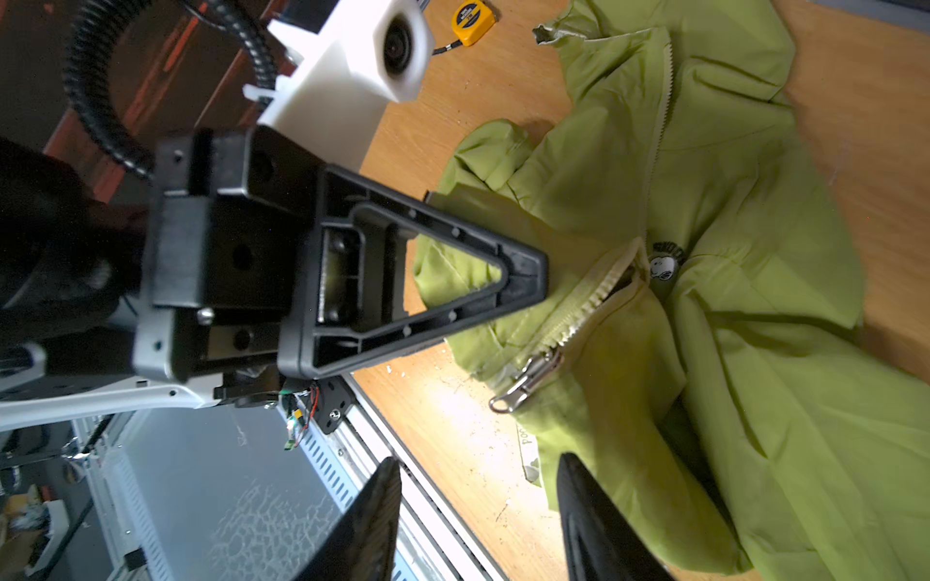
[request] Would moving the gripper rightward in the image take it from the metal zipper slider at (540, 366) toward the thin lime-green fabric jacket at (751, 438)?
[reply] Yes.
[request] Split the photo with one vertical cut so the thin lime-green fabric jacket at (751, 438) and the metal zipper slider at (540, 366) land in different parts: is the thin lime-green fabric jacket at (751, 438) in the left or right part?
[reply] Right.
